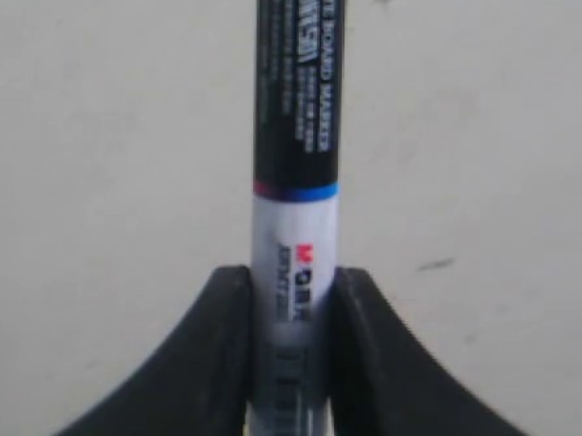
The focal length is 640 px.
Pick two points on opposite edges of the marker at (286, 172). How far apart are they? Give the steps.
True size ≈ 1.3 cm
Edge pixels: (254, 172), (336, 174)
Size in pixels = √((336 − 254)² + (174 − 172)²) = 82 px
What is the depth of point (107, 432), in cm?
6.7
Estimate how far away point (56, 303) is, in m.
0.259
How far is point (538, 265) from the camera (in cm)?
23.8
